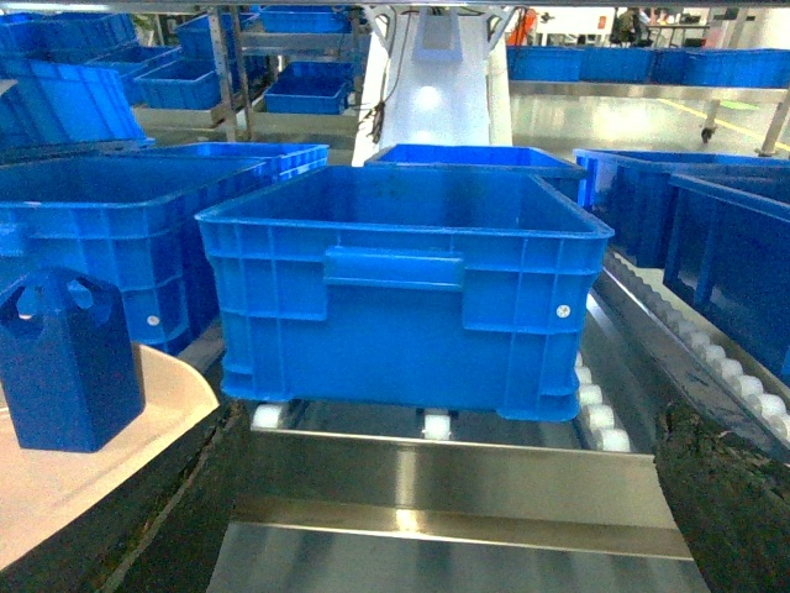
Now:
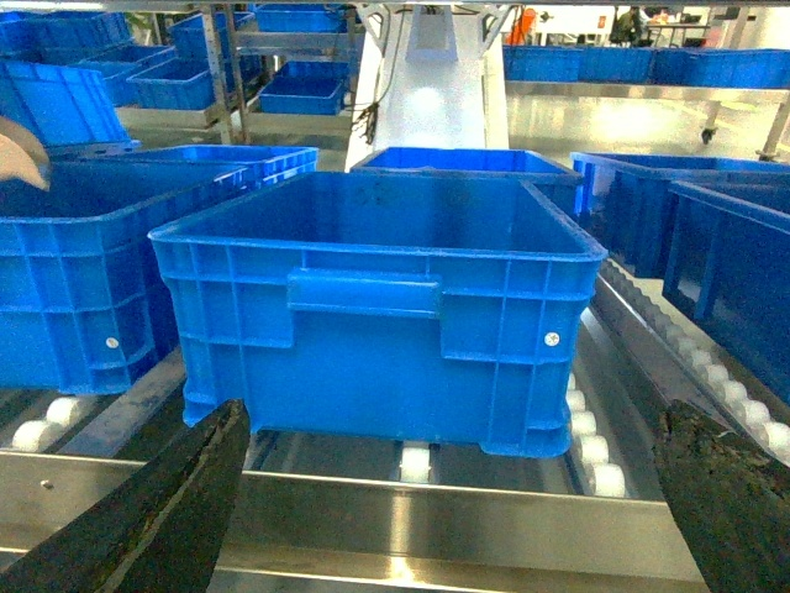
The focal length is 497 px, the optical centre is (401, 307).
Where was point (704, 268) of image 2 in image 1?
[702, 258]
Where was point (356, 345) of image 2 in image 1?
[384, 317]
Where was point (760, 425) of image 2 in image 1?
[755, 397]
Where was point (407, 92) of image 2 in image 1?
[413, 91]
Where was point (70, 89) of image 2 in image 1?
[90, 88]
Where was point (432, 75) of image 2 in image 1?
[437, 75]
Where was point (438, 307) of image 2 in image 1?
[461, 280]
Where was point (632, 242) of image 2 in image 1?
[634, 235]
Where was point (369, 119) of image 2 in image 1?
[376, 118]
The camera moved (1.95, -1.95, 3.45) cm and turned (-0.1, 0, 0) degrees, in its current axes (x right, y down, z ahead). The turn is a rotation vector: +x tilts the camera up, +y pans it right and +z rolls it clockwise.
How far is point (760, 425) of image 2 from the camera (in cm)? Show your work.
In image 1: (755, 397)
Lens distortion: small
Corrected for the turn = (755, 397) rotated by (0.1, 0, 0) degrees = (755, 396)
Shift in y = 396 − 425 = -29 px
Pixels from centre = 396 − 307 = 89 px
Depth = (focal length × move down − pixels from centre × move ahead) ÷ shift = (497 × (-1.95) − 89 × 3.45) ÷ (-29) = (-969.15 − 307.05) ÷ (-29) = -1276.2 ÷ (-29) = 44.0 cm
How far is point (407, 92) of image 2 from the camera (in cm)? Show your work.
In image 1: (413, 91)
Lens distortion: small
Corrected for the turn = (413, 91) rotated by (0.1, 0, 0) degrees = (413, 90)
Shift in x = 413 − 407 = 6 px, too small to triangulate
Depth ≈ 139.5 cm
